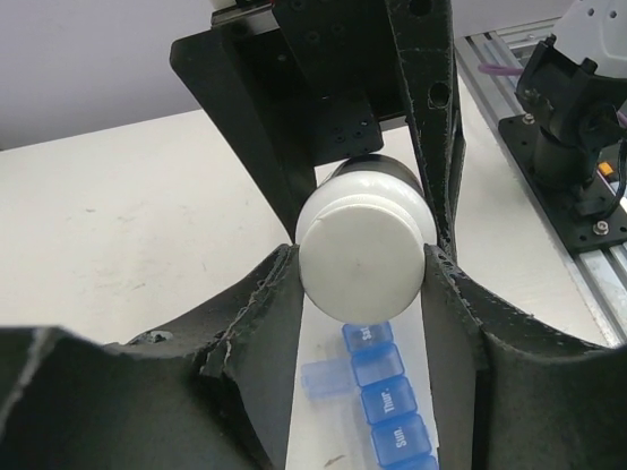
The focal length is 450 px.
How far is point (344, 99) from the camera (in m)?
0.189
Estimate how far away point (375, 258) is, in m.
0.133
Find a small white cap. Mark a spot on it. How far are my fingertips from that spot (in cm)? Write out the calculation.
Where the fingertips would meet: pixel (362, 256), depth: about 14.9 cm
Small white cap: pixel (366, 225), depth: about 13.2 cm
Ahead = object depth - fingertip depth = 13.2 - 14.9 = -1.7 cm
Right of the fingertips: about 0.1 cm
Down from the fingertips: about -1.1 cm
Straight-line distance = sqrt(ahead^2 + right^2 + down^2) = sqrt((-1.7)^2 + 0.1^2 + (-1.1)^2) = 2.0 cm
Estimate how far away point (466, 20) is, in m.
0.669
